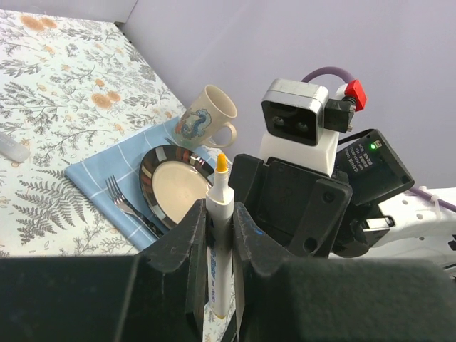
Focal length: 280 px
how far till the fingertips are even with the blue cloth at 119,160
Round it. 25 cm
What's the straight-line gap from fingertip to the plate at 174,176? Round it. 43 cm
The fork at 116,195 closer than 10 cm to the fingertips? no
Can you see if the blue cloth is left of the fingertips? yes
